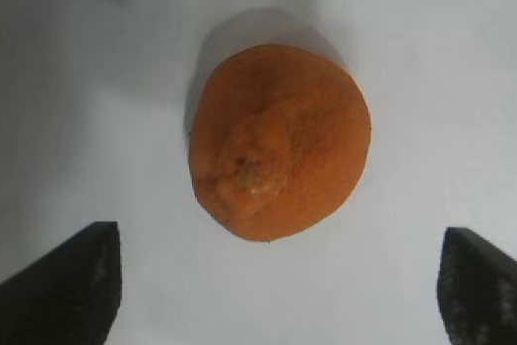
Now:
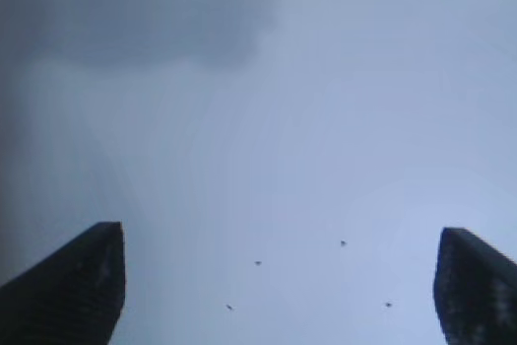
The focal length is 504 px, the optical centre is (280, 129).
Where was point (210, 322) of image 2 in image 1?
[192, 223]
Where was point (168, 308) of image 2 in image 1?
[139, 200]
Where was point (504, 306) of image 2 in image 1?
on the gripper
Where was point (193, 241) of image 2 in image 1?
[172, 112]
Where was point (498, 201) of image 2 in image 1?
out of view
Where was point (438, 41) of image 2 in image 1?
out of view
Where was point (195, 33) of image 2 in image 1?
out of view
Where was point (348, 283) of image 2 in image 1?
[382, 179]
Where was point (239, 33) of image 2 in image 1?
out of view
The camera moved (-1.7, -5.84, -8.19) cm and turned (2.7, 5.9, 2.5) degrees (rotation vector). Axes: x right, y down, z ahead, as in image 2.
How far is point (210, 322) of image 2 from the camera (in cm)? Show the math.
Match in image 1: (192, 223)
Lens distortion: small
Without the rotation = (192, 223) rotated by (-2.7, -5.9, -2.5) degrees = (141, 255)
Parallax in x = 141 − 210 = -69 px
Pixels from centre = 141 − 280 = -139 px
Depth = (focal length × move right − pixels from centre × move ahead) / parallax = (504 × (-1.7) − (-139) × (-8.19)) / (-69) = (-856.8 − 1138.41) / (-69) = -1995.21 / (-69) = 28.9 cm
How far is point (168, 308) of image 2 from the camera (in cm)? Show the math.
Match in image 1: (139, 200)
Lens distortion: small
Without the rotation = (139, 200) rotated by (-2.7, -5.9, -2.5) degrees = (84, 235)
Parallax in x = 84 − 168 = -84 px
Pixels from centre = 84 − 280 = -196 px
Depth = (focal length × move right − pixels from centre × move ahead) / parallax = (504 × (-1.7) − (-196) × (-8.19)) / (-84) = (-856.8 − 1605.24) / (-84) = -2462.04 / (-84) = 29.3 cm
